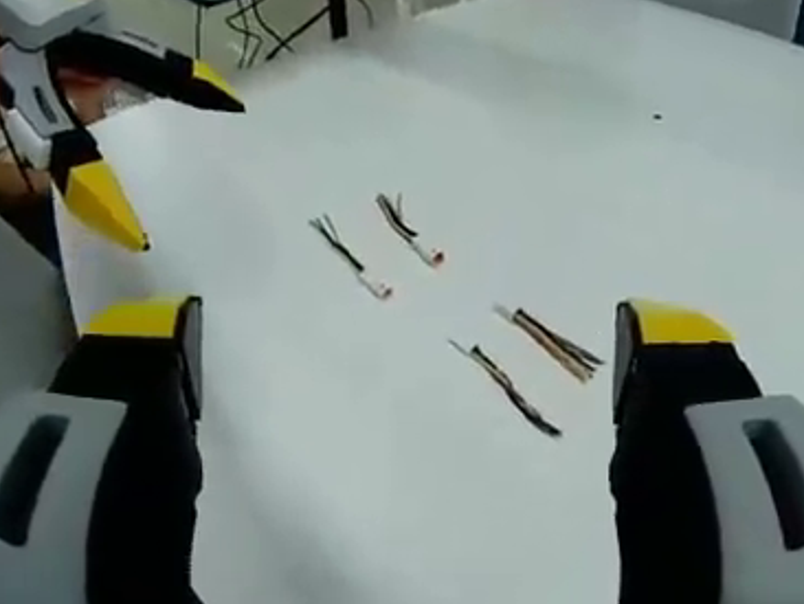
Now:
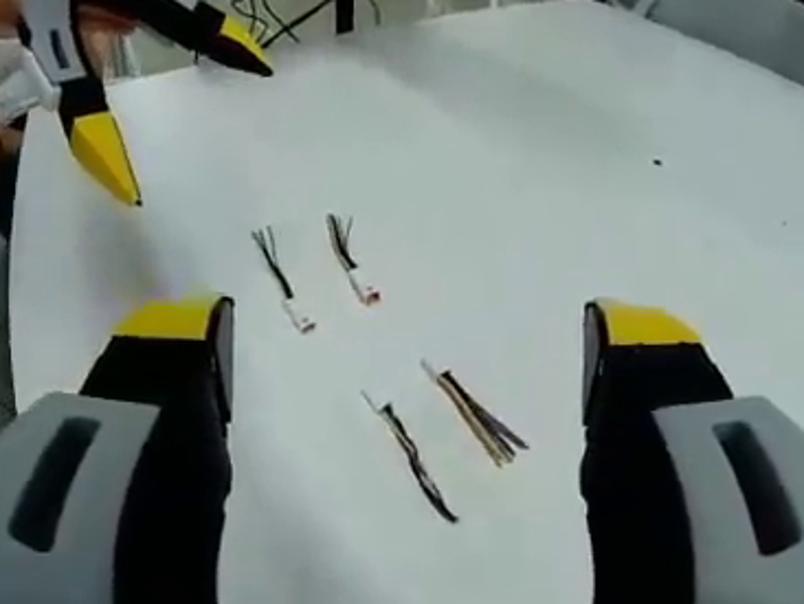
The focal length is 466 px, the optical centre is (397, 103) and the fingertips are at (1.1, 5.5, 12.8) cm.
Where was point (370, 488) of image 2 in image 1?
[477, 421]
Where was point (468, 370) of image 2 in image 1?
[537, 306]
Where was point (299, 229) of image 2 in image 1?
[353, 211]
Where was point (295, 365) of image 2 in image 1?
[379, 328]
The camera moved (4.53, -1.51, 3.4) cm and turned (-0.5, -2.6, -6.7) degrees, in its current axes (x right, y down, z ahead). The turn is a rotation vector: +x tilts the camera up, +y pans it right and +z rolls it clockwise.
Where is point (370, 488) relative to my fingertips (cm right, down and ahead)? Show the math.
Match in image 1: (477, 421)
Lens distortion: too large to triangulate
Depth by eye ≈ 16.9 cm
Right of the camera ≈ -1.4 cm
Down from the camera ≈ 18.8 cm
From the fingertips = (right, down, depth) − fingertips = (-1.4, 18.8, 16.9) − (1.1, 5.5, 12.8) = (-2.5, 13.3, 4.1) cm
If I closed now, would that point be between the fingertips? no
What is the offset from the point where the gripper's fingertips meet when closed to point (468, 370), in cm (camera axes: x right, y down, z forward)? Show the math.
Match in image 1: (537, 306)
Lens distortion: noticeable, but triangulation still works here
Corrected for the turn = (537, 306) rotated by (0.5, 2.6, 6.7) degrees = (535, 320)
Parallax in x = 535 − 468 = 67 px
Pixels from centre = 535 − 397 = 138 px
Depth = (focal length × move right − pixels from centre × move ahead) / parallax = (466 × 4.53 − 138 × 3.4) / 67 = (2110.98 − 469.2) / 67 = 1641.78 / 67 = 24.5 cm
Right of the camera ≈ 4.3 cm
Down from the camera ≈ 16.0 cm
From the fingertips = (right, down, depth) − fingertips = (4.3, 16.0, 24.5) − (1.1, 5.5, 12.8) = (3.2, 10.5, 11.7) cm
If I closed now, would that point be between the fingertips? no
